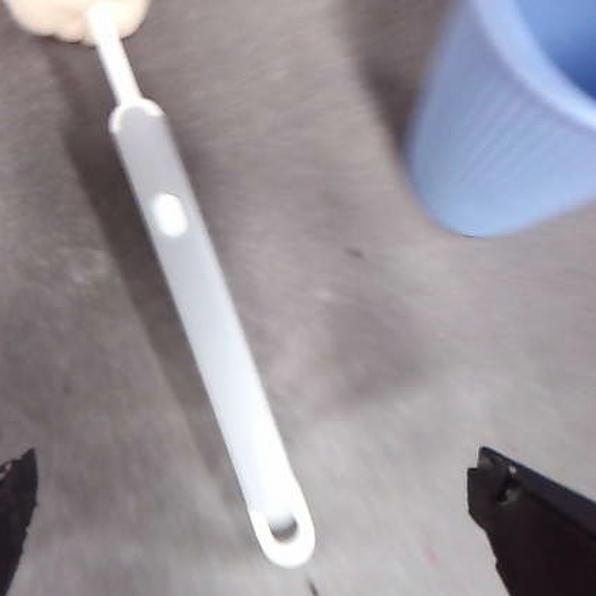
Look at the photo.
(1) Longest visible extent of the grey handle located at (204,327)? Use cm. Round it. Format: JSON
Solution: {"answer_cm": 17}
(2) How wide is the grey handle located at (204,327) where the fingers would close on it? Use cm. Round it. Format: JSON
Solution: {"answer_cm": 2}
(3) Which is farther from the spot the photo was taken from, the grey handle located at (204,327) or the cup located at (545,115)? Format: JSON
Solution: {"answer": "grey handle"}
